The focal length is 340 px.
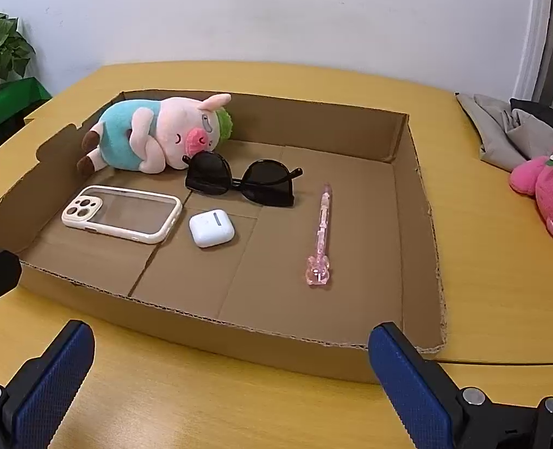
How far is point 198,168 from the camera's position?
0.384m

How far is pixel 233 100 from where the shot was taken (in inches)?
17.57

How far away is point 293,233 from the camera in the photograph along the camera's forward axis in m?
0.366

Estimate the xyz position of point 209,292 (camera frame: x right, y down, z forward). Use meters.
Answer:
(-0.062, 0.065, 0.307)

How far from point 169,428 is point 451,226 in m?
0.382

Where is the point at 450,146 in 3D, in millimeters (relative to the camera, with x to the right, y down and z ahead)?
(315, -136, 533)

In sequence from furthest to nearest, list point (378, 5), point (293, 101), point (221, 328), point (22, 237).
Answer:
point (378, 5) > point (293, 101) > point (22, 237) > point (221, 328)

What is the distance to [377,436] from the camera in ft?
0.712

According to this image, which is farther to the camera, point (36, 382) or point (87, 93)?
point (87, 93)

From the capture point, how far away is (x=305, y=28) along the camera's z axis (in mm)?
718

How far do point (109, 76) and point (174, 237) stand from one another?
671 mm

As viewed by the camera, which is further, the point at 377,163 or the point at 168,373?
the point at 377,163

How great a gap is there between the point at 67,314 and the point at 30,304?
0.173ft

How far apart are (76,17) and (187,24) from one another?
377 millimetres

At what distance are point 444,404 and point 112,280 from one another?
31.6 cm

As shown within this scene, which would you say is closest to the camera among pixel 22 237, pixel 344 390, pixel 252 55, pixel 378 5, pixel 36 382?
pixel 36 382

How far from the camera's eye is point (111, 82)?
2.381 ft

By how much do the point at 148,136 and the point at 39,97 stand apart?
3.033 feet

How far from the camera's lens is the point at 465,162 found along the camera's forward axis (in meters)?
0.498

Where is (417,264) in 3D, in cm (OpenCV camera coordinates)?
(13.0, 3.6, 28.8)

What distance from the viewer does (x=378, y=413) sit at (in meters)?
0.230

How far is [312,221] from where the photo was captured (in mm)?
380

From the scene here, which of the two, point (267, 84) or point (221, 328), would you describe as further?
point (267, 84)
